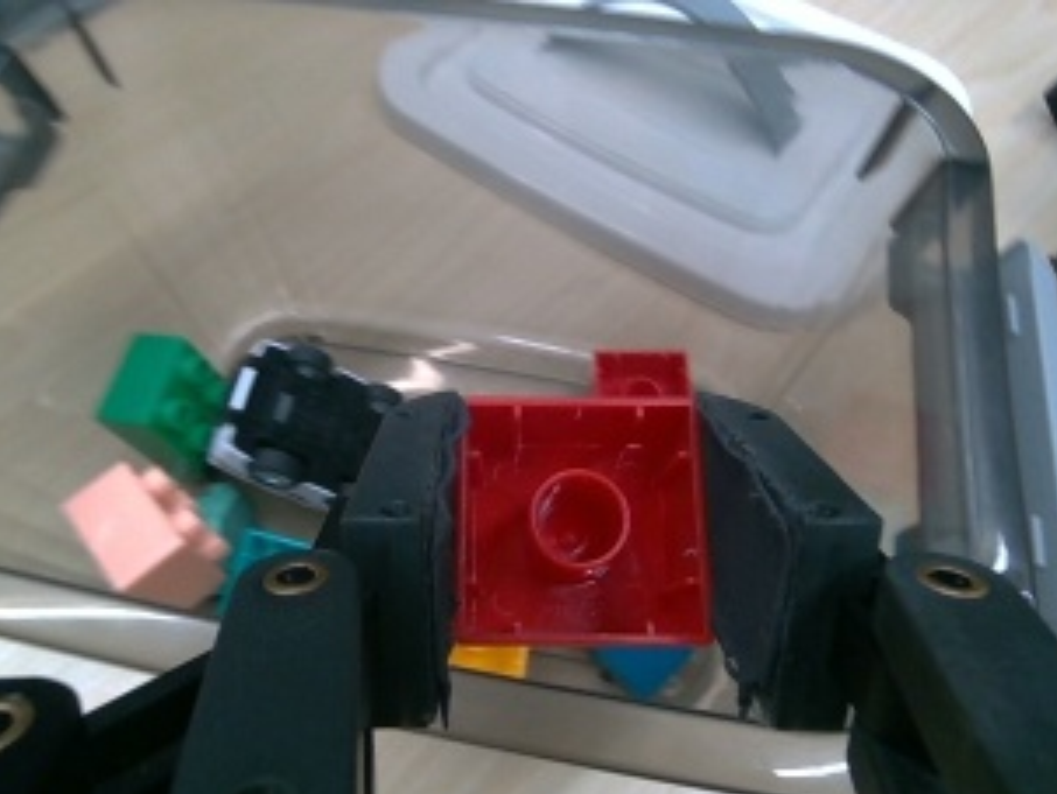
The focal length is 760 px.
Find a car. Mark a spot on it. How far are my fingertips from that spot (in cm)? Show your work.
Where the fingertips would meet: at (575, 470), depth: about 11.4 cm
Car: at (292, 438), depth: about 22.7 cm
Forward = object depth - fingertip depth = 22.7 - 11.4 = 11.3 cm
Right of the fingertips: about -7.5 cm
Down from the fingertips: about -0.2 cm
Total distance = sqrt(forward^2 + right^2 + down^2) = sqrt(11.3^2 + (-7.5)^2 + (-0.2)^2) = 13.6 cm
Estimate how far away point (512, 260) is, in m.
0.312
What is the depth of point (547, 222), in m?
0.321
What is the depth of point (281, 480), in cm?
22.7
